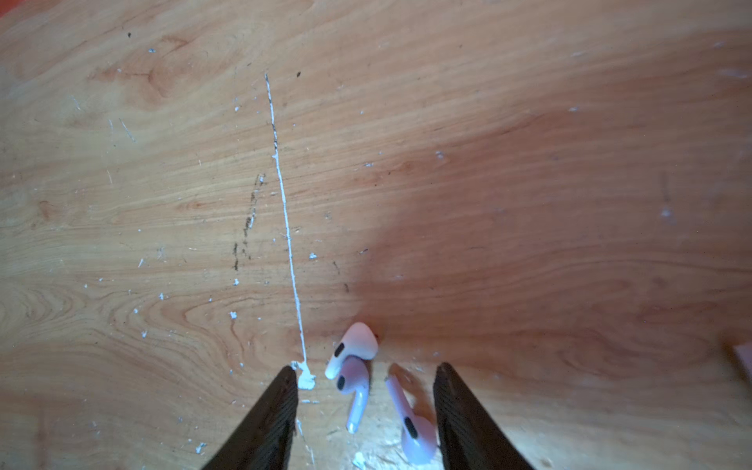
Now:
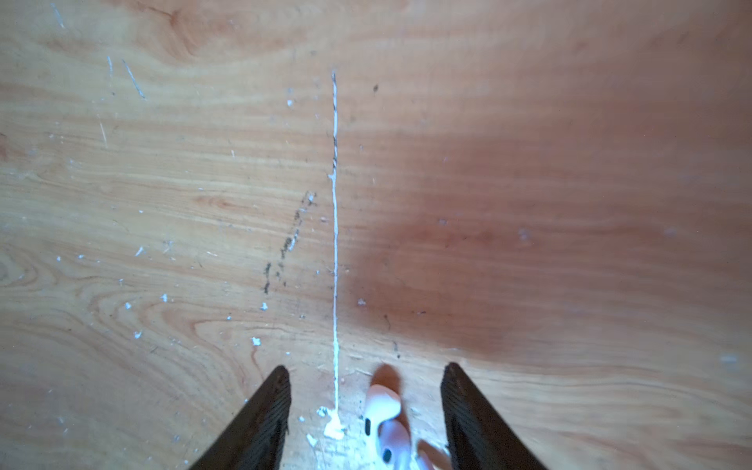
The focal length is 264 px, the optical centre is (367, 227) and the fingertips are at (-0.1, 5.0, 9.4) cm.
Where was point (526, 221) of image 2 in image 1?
[439, 141]
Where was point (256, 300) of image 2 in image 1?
[230, 278]
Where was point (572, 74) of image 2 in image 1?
[454, 5]
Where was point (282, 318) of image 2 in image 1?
[251, 288]
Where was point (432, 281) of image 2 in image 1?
[368, 220]
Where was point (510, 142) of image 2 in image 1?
[412, 79]
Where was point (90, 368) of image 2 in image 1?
[112, 372]
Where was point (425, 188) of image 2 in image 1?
[349, 141]
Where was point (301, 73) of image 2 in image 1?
[242, 83]
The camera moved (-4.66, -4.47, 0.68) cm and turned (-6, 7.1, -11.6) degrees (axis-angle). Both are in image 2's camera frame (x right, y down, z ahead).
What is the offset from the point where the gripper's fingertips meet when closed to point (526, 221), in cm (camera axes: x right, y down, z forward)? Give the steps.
Match in image 1: (439, 141)
Lens distortion: small
Corrected for the turn = (439, 141) rotated by (6, -7.1, 11.6) degrees = (426, 126)
Parallax in x = 426 - 526 = -100 px
Pixels from centre = 426 - 367 = 59 px
Depth = (focal length * move right - pixels from centre * move ahead) / parallax = (264 * (-4.66) - 59 * 0.68) / (-100) = (-1230.24 - 40.12) / (-100) = -1270.36 / (-100) = 12.7 cm
Right of the camera = (x - centre x) * depth / focal length = (526 - 367) * 12.7 / 264 = 7.6 cm
Down from the camera = (y - centre y) * depth / focal length = (221 - 227) * 12.7 / 264 = -0.3 cm
Offset = (right, down, depth) - fingertips = (7.6, -0.3, 12.7) - (-0.1, 5.0, 9.4) = (7.7, -5.3, 3.3) cm
Between the fingers? no
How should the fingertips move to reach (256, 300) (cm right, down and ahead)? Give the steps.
Match in image 1: (230, 278)
Lens distortion: small
Corrected for the turn = (230, 278) rotated by (6, -7.1, 11.6) degrees = (182, 219)
Parallax in y = 219 - 300 = -81 px
Pixels from centre = 219 - 227 = -8 px
Depth = (focal length * move down - pixels from centre * move ahead) / parallax = (264 * (-4.47) - (-8) * 0.68) / (-81) = (-1180.08 - (-5.44)) / (-81) = -1174.64 / (-81) = 14.5 cm
Right of the camera ≈ -6.0 cm
Down from the camera ≈ 3.7 cm
Offset = (right, down, depth) - fingertips = (-6.0, 3.7, 14.5) - (-0.1, 5.0, 9.4) = (-5.9, -1.3, 5.1) cm
Between the fingers? no
